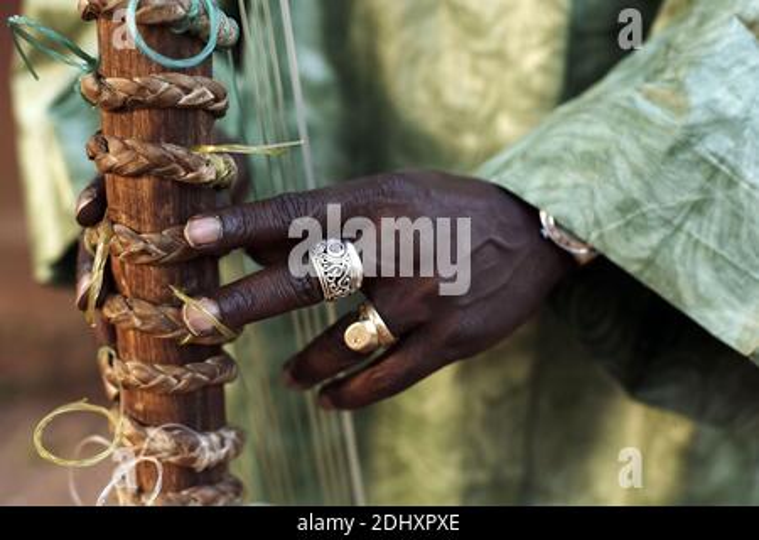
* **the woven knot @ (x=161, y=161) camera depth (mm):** 601
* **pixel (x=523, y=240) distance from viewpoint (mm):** 712
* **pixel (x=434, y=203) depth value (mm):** 678
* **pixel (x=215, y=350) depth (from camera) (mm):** 656
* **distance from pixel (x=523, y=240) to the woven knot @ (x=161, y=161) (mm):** 202
